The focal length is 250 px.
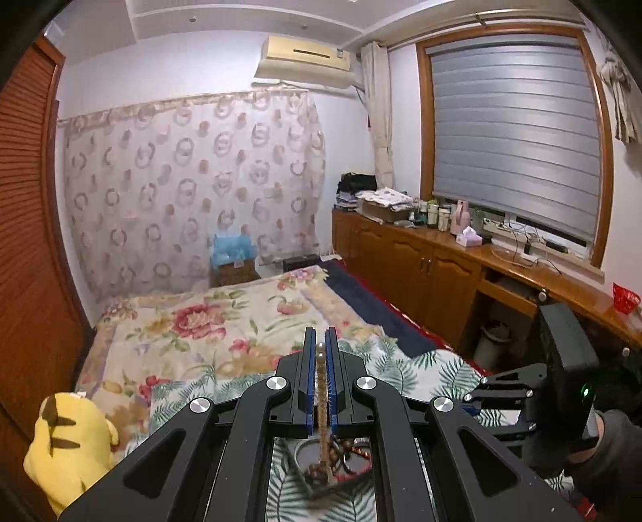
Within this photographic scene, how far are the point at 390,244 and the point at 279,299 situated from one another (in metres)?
0.940

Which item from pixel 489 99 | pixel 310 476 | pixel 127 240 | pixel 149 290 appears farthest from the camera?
pixel 149 290

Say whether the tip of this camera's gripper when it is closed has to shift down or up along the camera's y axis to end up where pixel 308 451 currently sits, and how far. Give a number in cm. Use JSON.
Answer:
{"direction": "down", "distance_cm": 22.8}

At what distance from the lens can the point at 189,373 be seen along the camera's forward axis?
0.736 metres

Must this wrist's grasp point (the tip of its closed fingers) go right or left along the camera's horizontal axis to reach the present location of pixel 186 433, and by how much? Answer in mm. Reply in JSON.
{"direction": "left", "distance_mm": 38}

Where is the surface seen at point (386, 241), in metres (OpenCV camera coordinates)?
(0.487, -0.235, 1.776)

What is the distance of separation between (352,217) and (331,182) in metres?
0.420

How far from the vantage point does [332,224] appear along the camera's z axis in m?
2.380

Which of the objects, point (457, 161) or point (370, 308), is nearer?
point (370, 308)

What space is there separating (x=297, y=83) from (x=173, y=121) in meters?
1.099

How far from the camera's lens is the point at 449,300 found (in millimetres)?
1367

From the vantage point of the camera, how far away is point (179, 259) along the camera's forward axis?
1783mm

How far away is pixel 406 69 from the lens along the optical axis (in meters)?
1.520

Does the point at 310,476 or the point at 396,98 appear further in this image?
the point at 396,98

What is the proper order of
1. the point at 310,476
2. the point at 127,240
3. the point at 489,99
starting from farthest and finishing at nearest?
the point at 127,240
the point at 489,99
the point at 310,476

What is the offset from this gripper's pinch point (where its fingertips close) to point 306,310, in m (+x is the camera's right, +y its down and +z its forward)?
(-0.066, 0.139, 1.030)

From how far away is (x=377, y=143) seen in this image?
6.378ft

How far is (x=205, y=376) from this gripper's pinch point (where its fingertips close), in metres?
0.700

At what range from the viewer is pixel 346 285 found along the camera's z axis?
1370 millimetres

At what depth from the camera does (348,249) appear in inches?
88.01

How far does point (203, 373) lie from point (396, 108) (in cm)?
236.5

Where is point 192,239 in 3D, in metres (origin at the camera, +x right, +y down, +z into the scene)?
(-1.040, -0.274, 1.799)

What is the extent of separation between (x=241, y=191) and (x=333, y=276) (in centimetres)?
107.4

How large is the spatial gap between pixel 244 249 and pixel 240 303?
861 mm

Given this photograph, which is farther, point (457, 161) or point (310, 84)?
point (310, 84)

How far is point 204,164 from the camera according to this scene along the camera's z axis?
1.632 meters

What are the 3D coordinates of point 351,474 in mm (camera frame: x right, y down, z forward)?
(42, 278, 257)
